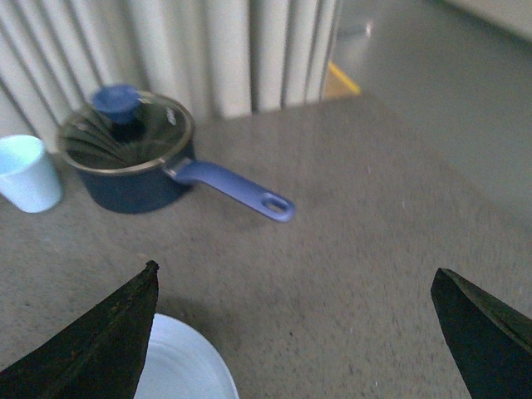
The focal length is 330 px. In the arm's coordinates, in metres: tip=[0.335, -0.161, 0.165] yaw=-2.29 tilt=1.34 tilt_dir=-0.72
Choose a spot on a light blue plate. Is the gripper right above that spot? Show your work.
Light blue plate: at (184, 366)
Where the gripper would land: below the picture
Gap right in the picture ~ -0.083 m
Gap up in the picture ~ 0.064 m
Picture right, in the arm's axes = (cos(yaw), sin(yaw)) = (cos(-2.29), sin(-2.29)) = (-0.659, -0.752)
Picture up, in the arm's axes = (-sin(yaw), cos(yaw)) = (0.752, -0.659)
Move = gap right * picture right + gap up * picture up = -0.083 * (-0.659, -0.752) + 0.064 * (0.752, -0.659) = (0.103, 0.020) m
Goal = tip + move = (0.335, -0.161) + (0.103, 0.020) = (0.438, -0.141) m
Length of the move = sqrt(0.103**2 + 0.020**2) = 0.105 m
Lined up (within 0.02 m)? 0.105 >= 0.02, so no
